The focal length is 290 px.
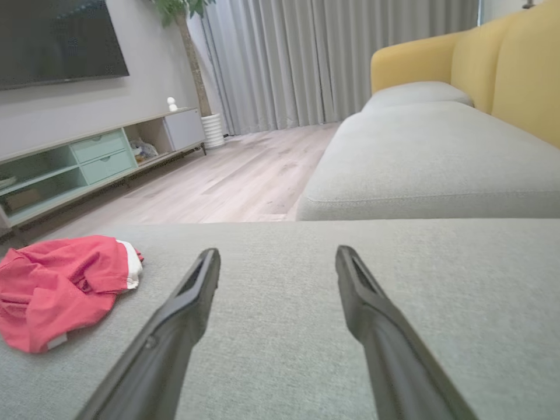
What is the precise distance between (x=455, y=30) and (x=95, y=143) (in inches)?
133.64

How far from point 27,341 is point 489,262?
45.4 centimetres

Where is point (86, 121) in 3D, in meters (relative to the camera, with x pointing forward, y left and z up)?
(2.277, 1.533, 0.706)

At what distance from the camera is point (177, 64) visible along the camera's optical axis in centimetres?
326.5

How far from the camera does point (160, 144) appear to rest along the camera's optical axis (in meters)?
2.747

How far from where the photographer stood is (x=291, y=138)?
313.4 centimetres

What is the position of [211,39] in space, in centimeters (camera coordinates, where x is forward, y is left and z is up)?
(371.5, 85.7, 212.7)

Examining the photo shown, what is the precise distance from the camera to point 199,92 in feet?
11.009

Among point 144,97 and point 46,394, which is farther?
point 144,97

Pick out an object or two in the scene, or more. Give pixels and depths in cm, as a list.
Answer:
- garment [54,289]: 30.7 cm
- TV cabinet [75,169]: 195.2 cm

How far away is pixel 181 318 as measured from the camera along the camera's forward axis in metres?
0.075

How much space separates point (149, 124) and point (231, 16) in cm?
183.7

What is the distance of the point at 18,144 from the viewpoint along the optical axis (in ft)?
6.024

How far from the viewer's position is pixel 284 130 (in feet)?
12.363

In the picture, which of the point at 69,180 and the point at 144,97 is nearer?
the point at 69,180

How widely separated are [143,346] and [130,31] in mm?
3397

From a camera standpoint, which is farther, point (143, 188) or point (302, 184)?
point (143, 188)

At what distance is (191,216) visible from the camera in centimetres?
156.8
